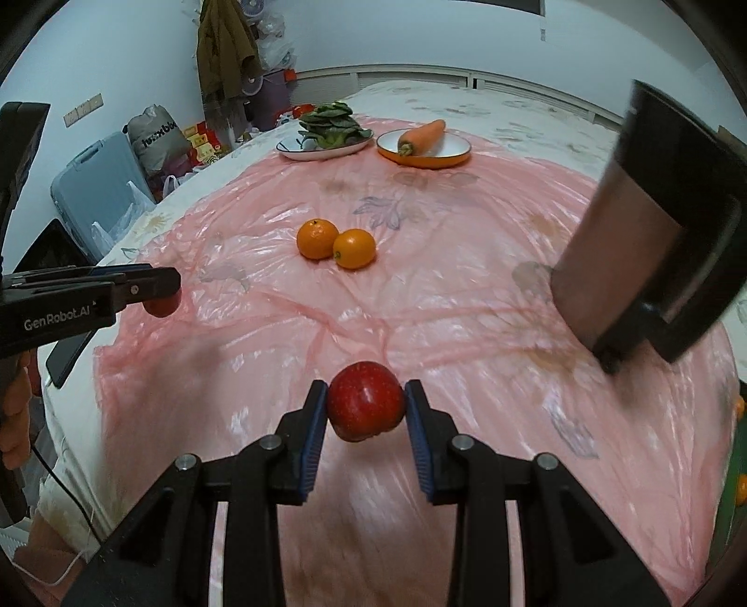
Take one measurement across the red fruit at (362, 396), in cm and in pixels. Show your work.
Real size ≈ 2.9 cm
Edges: (351, 364), (376, 435)
Size in pixels = √((376 - 351)² + (435 - 364)²) = 75 px
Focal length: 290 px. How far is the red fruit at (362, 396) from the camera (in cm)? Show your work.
Distance from the camera = focal length × real size / size in pixels = 290 × 2.9 / 75 = 11.2 cm
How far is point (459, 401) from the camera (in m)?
0.17
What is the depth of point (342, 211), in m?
0.33
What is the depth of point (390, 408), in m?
0.10
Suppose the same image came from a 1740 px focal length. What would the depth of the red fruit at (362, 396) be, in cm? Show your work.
Distance from the camera = focal length × real size / size in pixels = 1740 × 2.9 / 75 = 67.3 cm
